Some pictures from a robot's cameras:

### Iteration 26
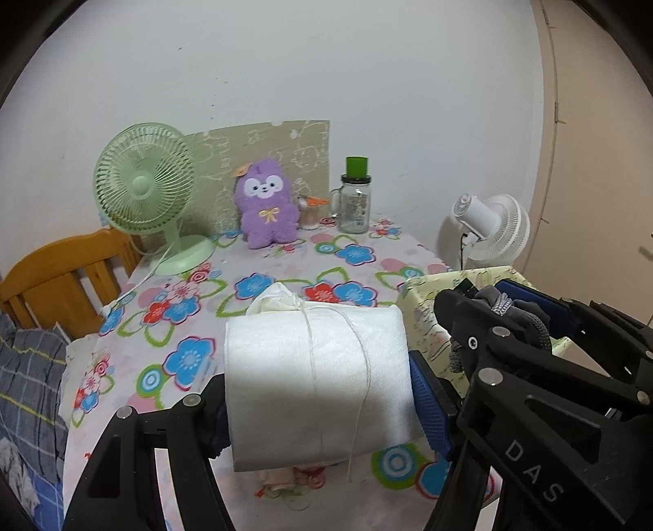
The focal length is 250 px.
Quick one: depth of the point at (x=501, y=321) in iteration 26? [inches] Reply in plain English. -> The camera is separated from the point at (x=501, y=321) in iteration 26 by 3.0 inches.
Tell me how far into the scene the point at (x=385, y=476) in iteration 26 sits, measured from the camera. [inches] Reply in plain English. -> The range from the camera to the point at (x=385, y=476) in iteration 26 is 7.1 inches.

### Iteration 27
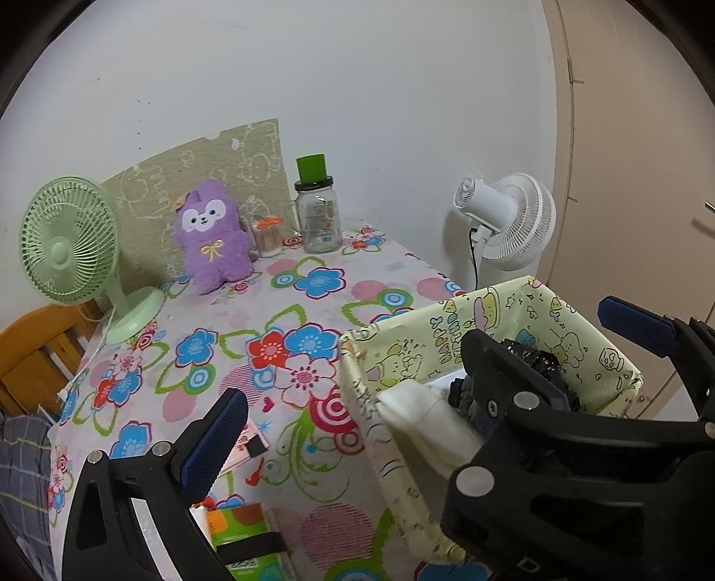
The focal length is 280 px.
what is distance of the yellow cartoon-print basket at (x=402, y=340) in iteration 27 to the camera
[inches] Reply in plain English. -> The yellow cartoon-print basket at (x=402, y=340) in iteration 27 appears at a camera distance of 8.0 inches.

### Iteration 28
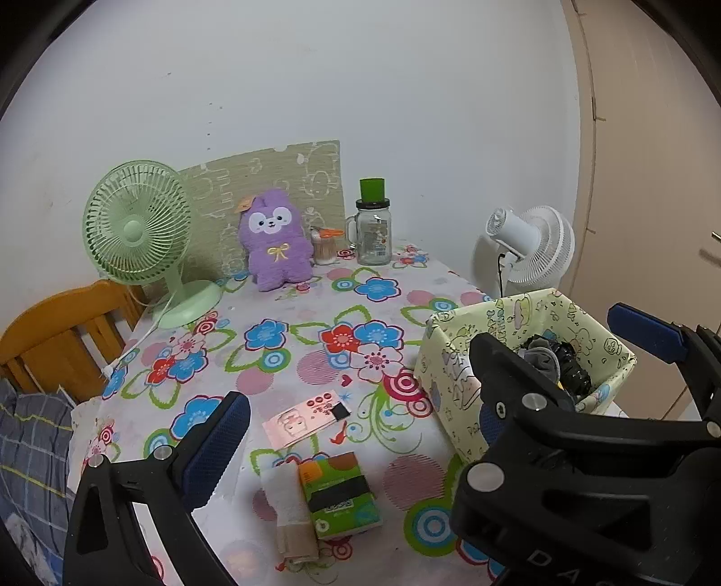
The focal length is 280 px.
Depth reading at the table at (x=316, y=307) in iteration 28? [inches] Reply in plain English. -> As far as I can tell, the table at (x=316, y=307) in iteration 28 is 18.7 inches from the camera.
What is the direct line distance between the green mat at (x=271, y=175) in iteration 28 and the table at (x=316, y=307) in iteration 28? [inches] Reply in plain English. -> The distance of the green mat at (x=271, y=175) in iteration 28 from the table at (x=316, y=307) in iteration 28 is about 13.3 inches.
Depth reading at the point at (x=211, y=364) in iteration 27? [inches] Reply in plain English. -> The distance between the lens and the point at (x=211, y=364) in iteration 27 is 12.3 inches.
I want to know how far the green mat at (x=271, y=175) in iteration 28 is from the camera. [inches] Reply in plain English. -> The depth of the green mat at (x=271, y=175) in iteration 28 is 21.6 inches.
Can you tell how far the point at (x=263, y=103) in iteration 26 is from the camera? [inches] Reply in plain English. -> The estimated depth of the point at (x=263, y=103) in iteration 26 from the camera is 19.1 inches.
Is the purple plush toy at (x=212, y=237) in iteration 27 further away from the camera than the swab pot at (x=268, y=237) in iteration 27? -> nope
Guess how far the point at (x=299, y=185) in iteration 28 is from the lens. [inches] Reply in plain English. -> The range from the camera to the point at (x=299, y=185) in iteration 28 is 23.1 inches.
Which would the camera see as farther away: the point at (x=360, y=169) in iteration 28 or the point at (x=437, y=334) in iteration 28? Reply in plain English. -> Seen from the camera, of the point at (x=360, y=169) in iteration 28 and the point at (x=437, y=334) in iteration 28 the further one is the point at (x=360, y=169) in iteration 28.
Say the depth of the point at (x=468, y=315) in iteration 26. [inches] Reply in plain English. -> Relative to the camera, the point at (x=468, y=315) in iteration 26 sits at a depth of 3.6 inches.
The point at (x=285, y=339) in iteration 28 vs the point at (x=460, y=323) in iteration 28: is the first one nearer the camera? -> nope
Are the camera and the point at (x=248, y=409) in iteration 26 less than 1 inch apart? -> nope
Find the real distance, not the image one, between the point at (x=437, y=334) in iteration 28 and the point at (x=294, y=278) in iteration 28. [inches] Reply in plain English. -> Measured point to point, the point at (x=437, y=334) in iteration 28 and the point at (x=294, y=278) in iteration 28 are 15.0 inches apart.
